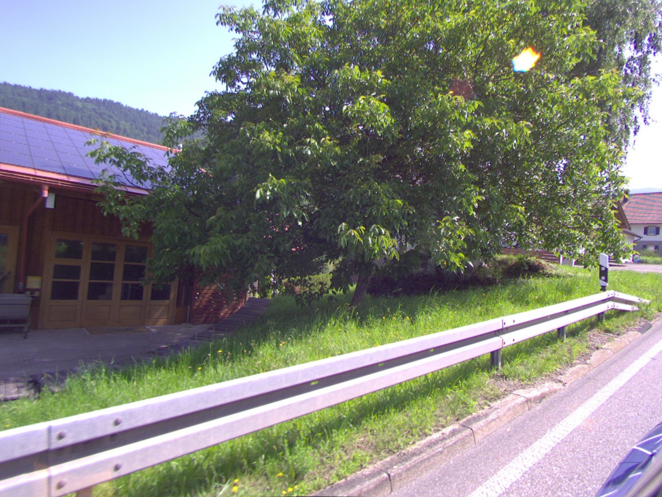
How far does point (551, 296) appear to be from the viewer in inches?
385

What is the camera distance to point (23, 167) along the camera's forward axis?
11.6 m

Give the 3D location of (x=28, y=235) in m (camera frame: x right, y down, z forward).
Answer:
(-11.03, -0.45, 14.57)

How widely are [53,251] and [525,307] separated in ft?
52.2

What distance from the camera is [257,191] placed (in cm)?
614

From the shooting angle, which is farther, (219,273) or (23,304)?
(23,304)

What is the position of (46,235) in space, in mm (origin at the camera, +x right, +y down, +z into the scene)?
(-10632, -455, 14961)

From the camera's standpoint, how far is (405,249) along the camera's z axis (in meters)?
8.20

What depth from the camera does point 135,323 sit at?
676 inches

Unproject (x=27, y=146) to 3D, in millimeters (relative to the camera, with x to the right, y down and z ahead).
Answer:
(-10538, -3387, 13835)

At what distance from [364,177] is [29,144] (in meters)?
13.3

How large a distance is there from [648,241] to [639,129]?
64.6 m

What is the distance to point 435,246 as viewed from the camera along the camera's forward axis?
297 inches

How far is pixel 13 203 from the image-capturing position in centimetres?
1425

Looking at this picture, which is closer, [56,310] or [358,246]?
[358,246]

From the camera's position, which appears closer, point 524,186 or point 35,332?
point 524,186

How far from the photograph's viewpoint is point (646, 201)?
70.9m

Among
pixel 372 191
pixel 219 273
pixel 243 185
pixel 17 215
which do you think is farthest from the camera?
pixel 17 215

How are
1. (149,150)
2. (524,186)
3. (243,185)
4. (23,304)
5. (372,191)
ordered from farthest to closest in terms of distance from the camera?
(149,150), (23,304), (524,186), (243,185), (372,191)

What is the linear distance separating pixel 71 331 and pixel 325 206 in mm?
12717

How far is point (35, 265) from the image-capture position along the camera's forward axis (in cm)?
1478

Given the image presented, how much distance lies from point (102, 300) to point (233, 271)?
980 centimetres

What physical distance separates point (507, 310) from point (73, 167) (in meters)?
13.6
